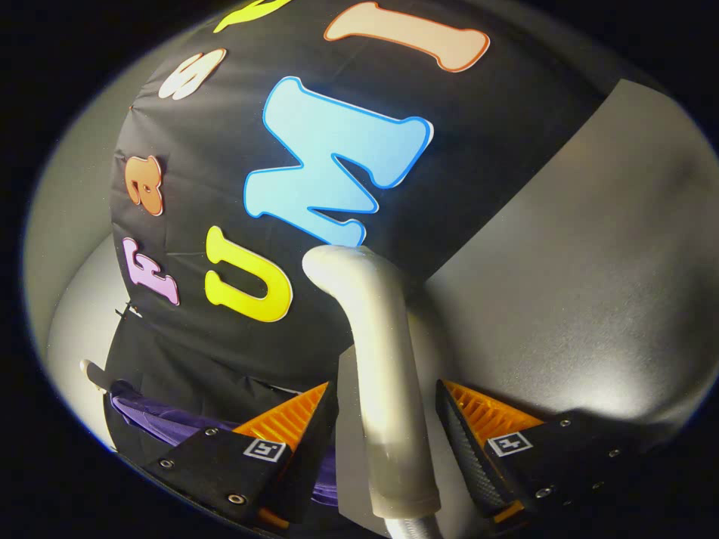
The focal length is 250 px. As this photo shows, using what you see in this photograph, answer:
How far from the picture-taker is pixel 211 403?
2.723 ft

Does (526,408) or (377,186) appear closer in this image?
(526,408)

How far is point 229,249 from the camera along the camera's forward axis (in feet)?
1.89

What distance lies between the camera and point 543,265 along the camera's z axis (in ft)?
0.40

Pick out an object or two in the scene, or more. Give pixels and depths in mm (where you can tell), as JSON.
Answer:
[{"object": "purple garment", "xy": [155, 417]}, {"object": "white garment steamer", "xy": [374, 323], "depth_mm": 147}]

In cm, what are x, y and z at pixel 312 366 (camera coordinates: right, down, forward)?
(-17.8, 40.2, 83.3)

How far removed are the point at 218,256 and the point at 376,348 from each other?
2.033 feet

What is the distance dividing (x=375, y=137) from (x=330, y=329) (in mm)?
563

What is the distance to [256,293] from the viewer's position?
2.149ft

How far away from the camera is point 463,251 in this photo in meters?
0.20

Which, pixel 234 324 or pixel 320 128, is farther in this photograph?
pixel 234 324

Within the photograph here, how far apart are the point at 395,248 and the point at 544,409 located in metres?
0.44

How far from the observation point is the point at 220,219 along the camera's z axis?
1.733 ft

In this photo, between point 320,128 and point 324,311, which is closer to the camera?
point 320,128

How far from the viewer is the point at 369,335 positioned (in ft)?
0.47

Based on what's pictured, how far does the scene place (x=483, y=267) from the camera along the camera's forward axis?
6.85 inches

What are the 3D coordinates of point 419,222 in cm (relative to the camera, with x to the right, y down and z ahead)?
(11.3, -10.3, 45.3)

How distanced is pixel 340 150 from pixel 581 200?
385mm
